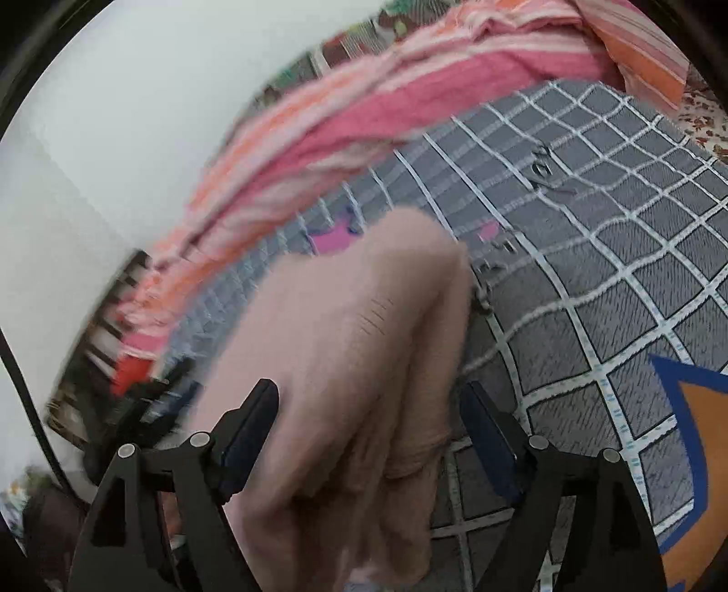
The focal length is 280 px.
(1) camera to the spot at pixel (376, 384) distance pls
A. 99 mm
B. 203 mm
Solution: A
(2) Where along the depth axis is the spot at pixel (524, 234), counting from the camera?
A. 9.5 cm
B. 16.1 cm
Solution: B
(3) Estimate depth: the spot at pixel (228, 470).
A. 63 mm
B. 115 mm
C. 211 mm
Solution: A
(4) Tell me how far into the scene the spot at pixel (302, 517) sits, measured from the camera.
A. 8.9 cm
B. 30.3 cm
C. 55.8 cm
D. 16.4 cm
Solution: A
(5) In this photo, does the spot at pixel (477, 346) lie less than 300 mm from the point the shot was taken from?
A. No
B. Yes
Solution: B
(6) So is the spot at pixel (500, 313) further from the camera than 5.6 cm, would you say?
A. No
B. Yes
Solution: B
